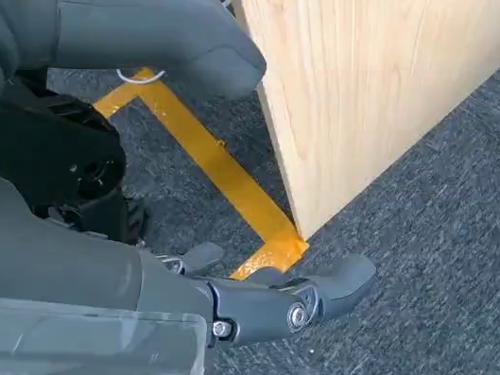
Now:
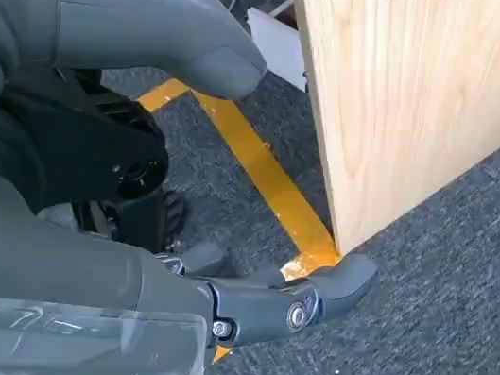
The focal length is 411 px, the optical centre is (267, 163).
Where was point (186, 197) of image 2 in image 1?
[145, 203]
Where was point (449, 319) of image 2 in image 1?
[410, 286]
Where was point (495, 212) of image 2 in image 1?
[441, 181]
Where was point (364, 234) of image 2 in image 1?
[323, 217]
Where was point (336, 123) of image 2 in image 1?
[282, 106]
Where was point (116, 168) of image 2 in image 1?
[73, 168]
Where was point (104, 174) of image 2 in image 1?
[62, 174]
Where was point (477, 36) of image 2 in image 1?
[402, 15]
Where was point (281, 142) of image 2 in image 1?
[234, 138]
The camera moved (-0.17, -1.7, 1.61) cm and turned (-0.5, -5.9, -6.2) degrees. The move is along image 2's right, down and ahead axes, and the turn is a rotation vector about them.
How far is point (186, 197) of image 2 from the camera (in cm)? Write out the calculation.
In image 1: (145, 203)
Lens distortion: small
Without the rotation = (145, 203) rotated by (0.5, 5.9, 6.2) degrees = (187, 188)
Shift in y = 188 - 197 = -9 px, too small to triangulate
Depth: about 80.1 cm
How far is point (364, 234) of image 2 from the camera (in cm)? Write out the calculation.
In image 1: (323, 217)
Lens distortion: small
Without the rotation = (323, 217) rotated by (0.5, 5.9, 6.2) degrees = (361, 222)
Shift in y = 222 - 234 = -12 px
Pixels from centre = 222 - 163 = 59 px
Depth = (focal length * move down - pixels from centre * move ahead) / shift = (411 * (-1.7) - 59 * 1.61) / (-12) = (-698.7 - 94.99) / (-12) = -793.69 / (-12) = 66.1 cm
